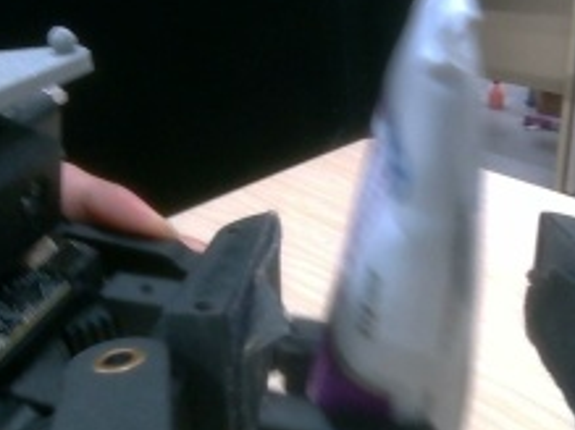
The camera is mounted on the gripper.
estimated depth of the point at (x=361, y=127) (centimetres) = 159.2
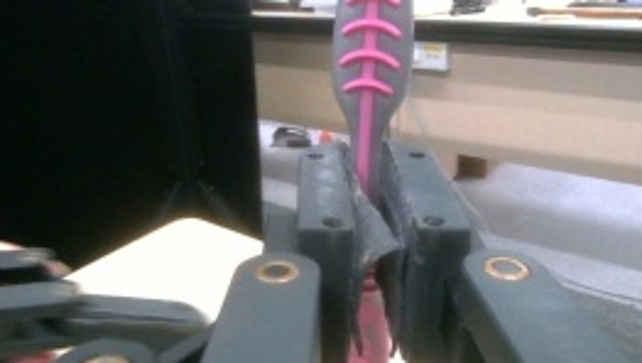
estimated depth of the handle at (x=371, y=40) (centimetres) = 10.7
